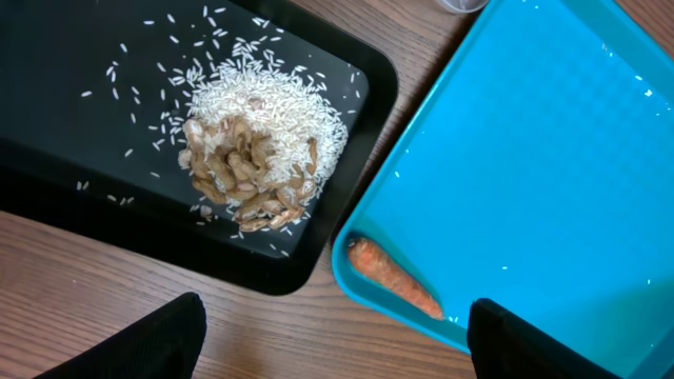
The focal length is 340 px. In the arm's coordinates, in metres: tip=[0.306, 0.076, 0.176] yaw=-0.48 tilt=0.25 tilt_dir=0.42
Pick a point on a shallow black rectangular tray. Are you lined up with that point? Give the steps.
Shallow black rectangular tray: at (63, 63)
Where the gripper would land: (301, 178)
Error right in the picture ~ -0.154 m
Error up in the picture ~ 0.078 m
Picture right, in the arm's axes = (cos(yaw), sin(yaw)) = (cos(-0.48), sin(-0.48)) = (0.887, -0.462)
Picture up, in the arm's axes = (-sin(yaw), cos(yaw)) = (0.462, 0.887)
Move = error right * picture right + error up * picture up = -0.154 * (0.887, -0.462) + 0.078 * (0.462, 0.887) = (-0.101, 0.140) m
Target = tip + move = (0.306, 0.076) + (-0.101, 0.140) = (0.205, 0.216) m
Distance to move = sqrt((-0.101)**2 + 0.140**2) = 0.173 m
Lined up (within 0.02 m)? 0.173 >= 0.02, so no
